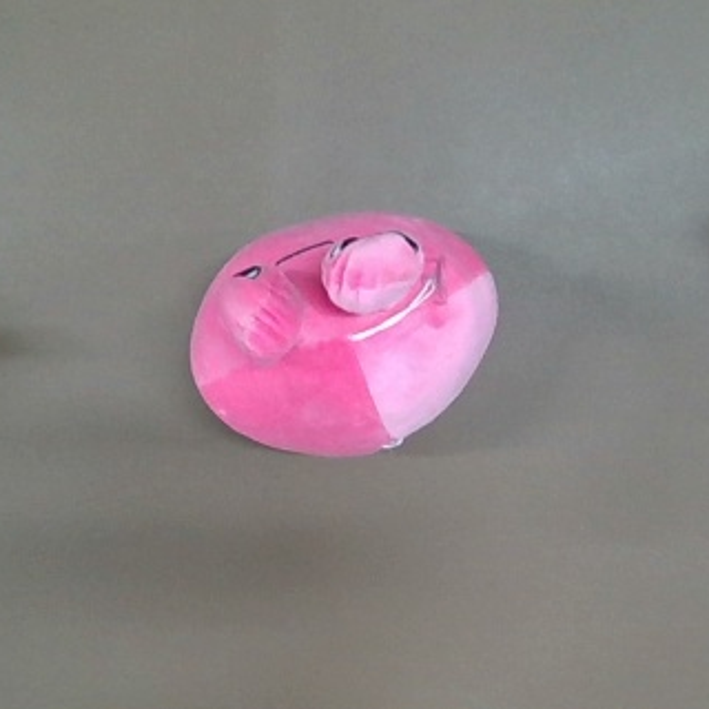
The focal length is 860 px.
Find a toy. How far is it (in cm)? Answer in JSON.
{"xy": [344, 324], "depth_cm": 44.7}
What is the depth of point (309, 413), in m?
0.49
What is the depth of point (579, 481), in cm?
62.2
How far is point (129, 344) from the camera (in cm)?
61.1
